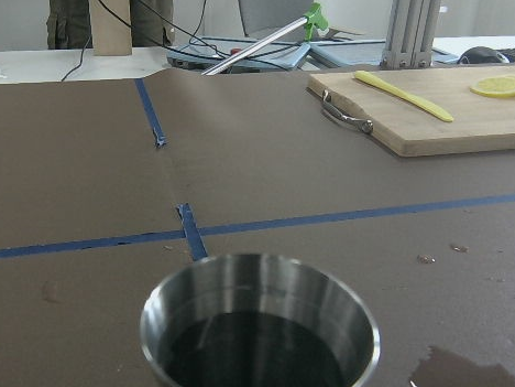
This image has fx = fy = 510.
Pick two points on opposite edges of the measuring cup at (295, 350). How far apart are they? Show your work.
True span ≈ 5.5 cm
Endpoints: (142, 350), (380, 350)
Apparent span = 380 - 142 = 238 px
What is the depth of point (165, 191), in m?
0.409
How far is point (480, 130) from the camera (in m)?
0.491
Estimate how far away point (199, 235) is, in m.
0.352
